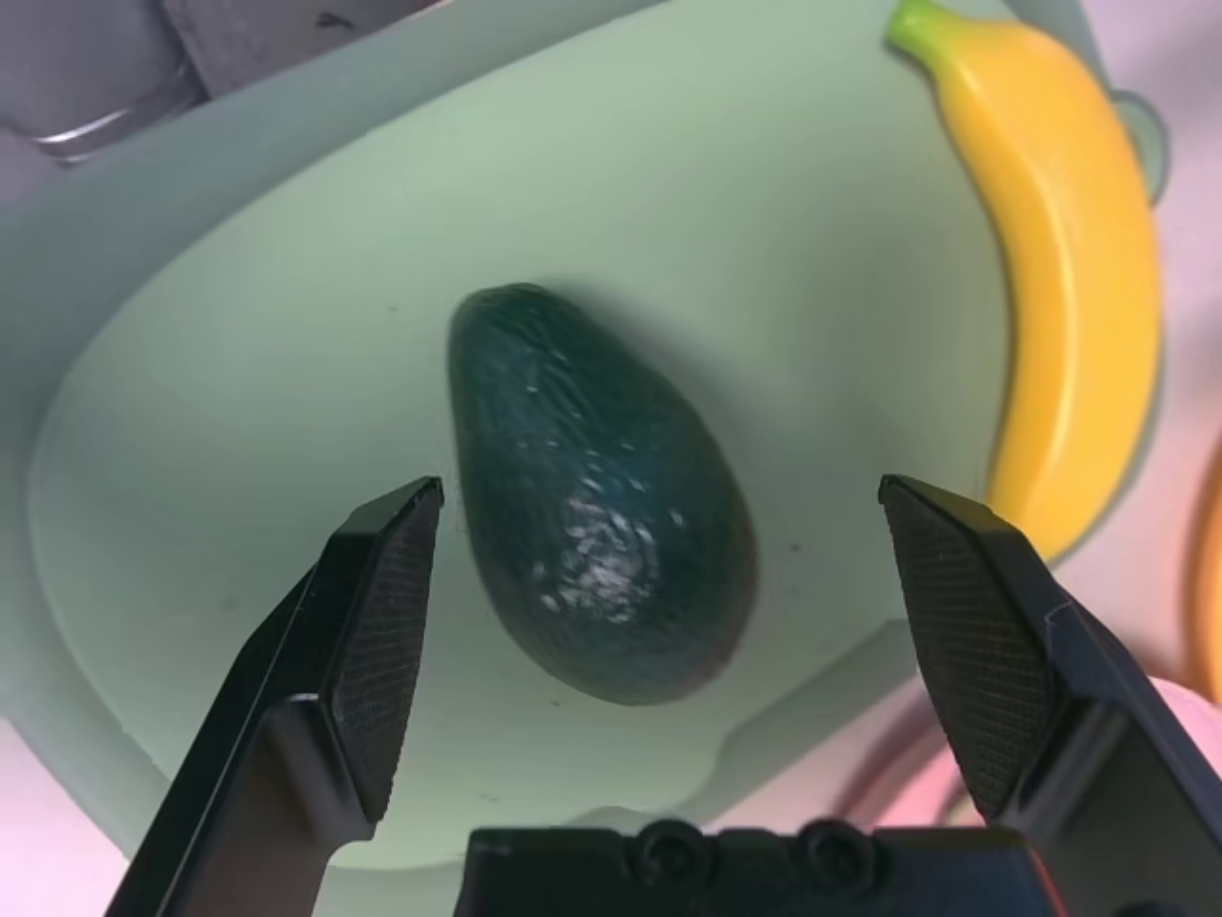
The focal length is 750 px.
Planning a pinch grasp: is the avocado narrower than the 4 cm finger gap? no
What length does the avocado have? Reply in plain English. My estimate is 8.7 cm.
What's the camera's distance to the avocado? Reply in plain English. It's roughly 14.1 cm from the lens.
